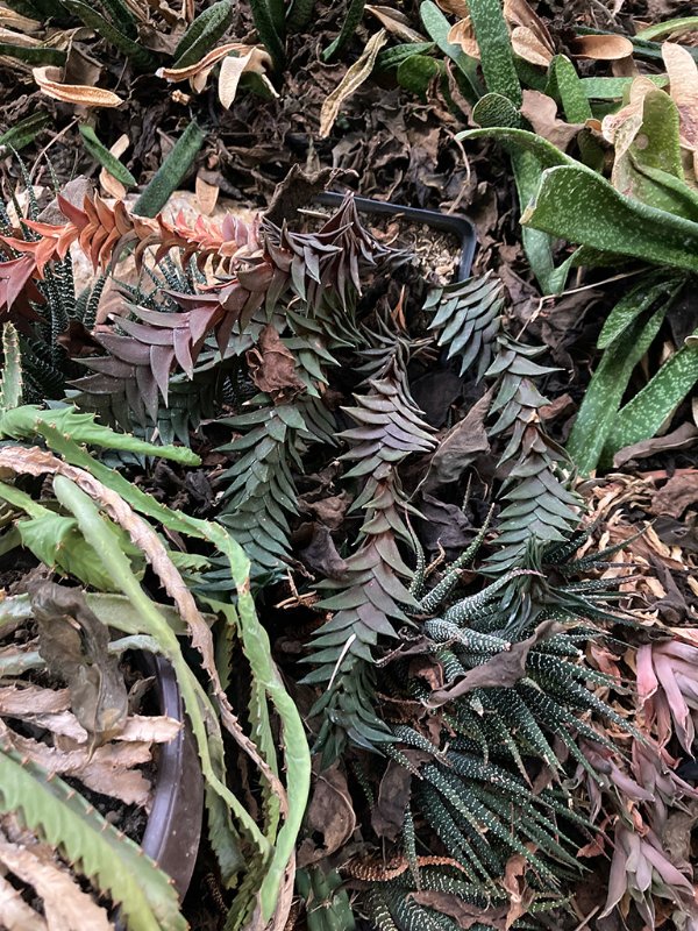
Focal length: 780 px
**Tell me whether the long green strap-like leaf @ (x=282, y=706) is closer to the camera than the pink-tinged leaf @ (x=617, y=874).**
yes

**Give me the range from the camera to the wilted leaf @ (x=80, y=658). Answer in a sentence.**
The wilted leaf @ (x=80, y=658) sits about 259 millimetres away.

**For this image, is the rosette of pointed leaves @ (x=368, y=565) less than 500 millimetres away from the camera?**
yes

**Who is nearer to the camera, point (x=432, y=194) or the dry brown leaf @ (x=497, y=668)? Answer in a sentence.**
I'd say the dry brown leaf @ (x=497, y=668).

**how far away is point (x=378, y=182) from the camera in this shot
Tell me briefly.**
Estimated at 563 millimetres.

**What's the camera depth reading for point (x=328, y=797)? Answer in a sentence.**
I'd estimate 362 millimetres.

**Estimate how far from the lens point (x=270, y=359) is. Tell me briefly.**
Estimated at 403 millimetres.

